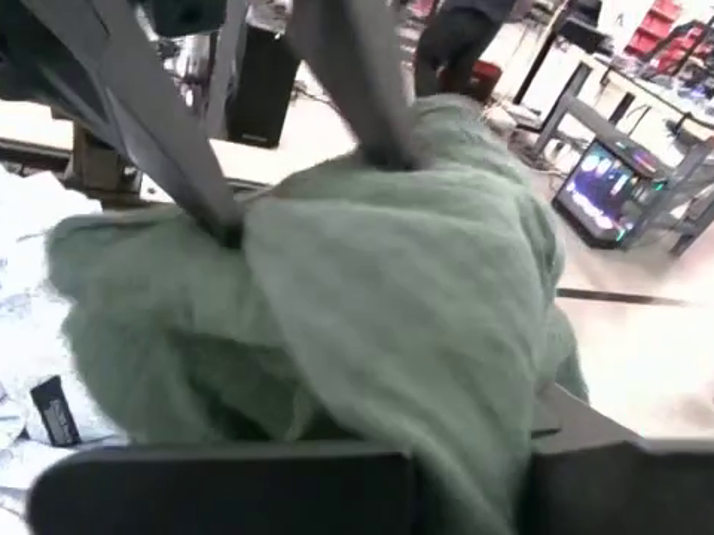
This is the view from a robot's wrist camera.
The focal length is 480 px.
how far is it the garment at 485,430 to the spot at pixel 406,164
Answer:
55 millimetres
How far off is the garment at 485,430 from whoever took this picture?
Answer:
59 millimetres
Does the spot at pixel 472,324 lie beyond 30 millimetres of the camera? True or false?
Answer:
true
